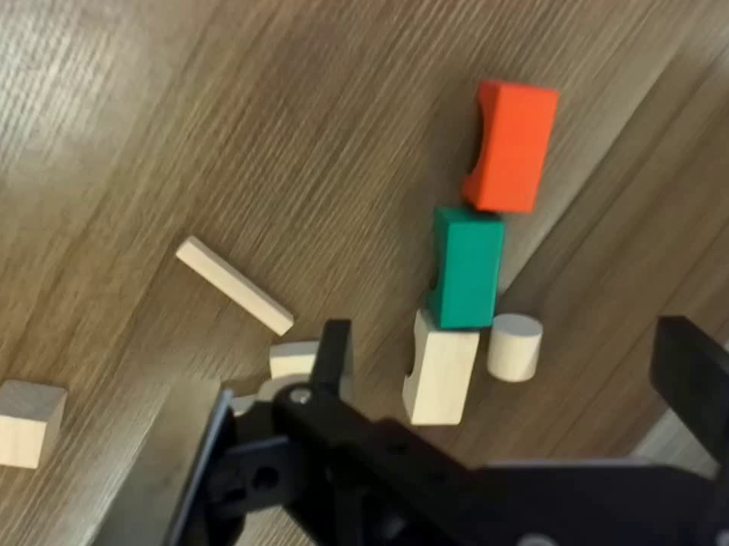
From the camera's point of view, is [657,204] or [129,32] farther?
[657,204]

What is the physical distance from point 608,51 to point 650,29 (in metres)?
0.025

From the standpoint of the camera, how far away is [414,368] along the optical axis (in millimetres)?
322

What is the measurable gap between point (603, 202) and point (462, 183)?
8.8 centimetres

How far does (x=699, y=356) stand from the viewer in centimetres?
13.1

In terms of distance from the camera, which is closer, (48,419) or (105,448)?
(48,419)

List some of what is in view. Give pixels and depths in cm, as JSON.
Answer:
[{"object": "wooden cylinder", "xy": [514, 346], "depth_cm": 31.5}]

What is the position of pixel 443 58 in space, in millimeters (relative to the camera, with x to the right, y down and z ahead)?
(39, -107, 276)

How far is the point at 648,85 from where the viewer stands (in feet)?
0.958

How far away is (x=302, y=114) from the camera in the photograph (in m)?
0.278

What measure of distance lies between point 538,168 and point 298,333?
159 millimetres

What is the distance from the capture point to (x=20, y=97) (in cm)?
26.1

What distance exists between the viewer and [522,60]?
280 millimetres

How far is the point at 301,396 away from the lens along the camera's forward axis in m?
0.114

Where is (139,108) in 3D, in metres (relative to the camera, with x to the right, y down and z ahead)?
(-0.104, -0.076, 0.269)

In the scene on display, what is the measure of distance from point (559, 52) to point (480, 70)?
0.043 metres

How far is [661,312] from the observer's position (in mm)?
351

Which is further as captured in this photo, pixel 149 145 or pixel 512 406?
pixel 512 406
